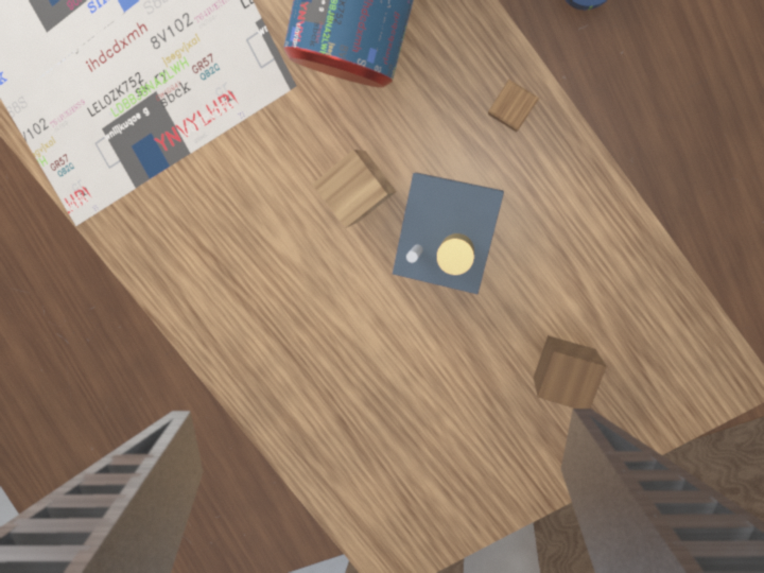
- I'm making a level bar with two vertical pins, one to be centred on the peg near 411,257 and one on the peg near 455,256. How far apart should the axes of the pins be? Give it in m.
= 0.025
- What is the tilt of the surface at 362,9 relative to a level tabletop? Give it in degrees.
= 27
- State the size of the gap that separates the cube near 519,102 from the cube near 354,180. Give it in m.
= 0.076
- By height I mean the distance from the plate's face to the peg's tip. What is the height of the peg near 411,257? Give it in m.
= 0.028
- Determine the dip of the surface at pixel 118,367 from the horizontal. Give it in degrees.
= 0
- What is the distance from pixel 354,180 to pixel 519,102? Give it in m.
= 0.108
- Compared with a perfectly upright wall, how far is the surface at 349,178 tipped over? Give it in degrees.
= 90
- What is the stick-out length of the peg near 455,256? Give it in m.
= 0.025
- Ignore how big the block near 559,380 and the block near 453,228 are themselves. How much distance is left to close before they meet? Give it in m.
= 0.058
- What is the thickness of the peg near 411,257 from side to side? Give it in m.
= 0.007
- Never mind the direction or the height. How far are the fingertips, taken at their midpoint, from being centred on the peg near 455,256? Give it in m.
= 0.004
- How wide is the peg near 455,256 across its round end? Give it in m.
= 0.022
